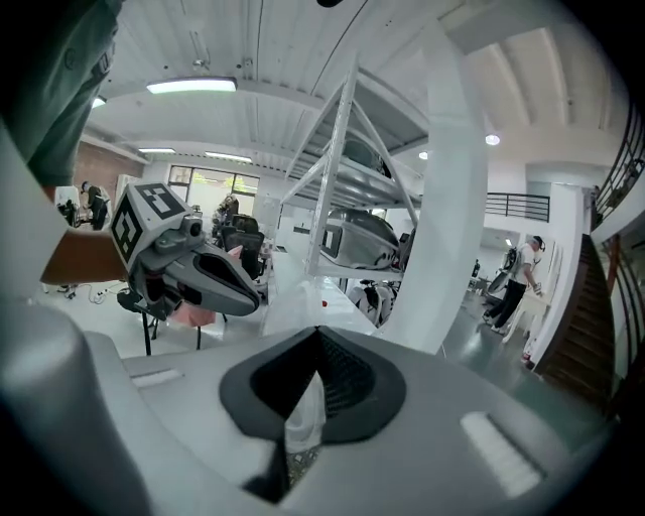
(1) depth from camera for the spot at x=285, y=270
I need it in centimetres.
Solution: about 173.3 centimetres
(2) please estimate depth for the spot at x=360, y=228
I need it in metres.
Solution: about 0.631 metres
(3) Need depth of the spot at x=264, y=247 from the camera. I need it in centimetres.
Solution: about 257.3 centimetres
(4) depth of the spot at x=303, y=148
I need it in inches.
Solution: about 47.8 inches
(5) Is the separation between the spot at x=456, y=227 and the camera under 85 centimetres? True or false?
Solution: true
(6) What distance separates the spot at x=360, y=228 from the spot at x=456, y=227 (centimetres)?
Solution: about 38.3 centimetres
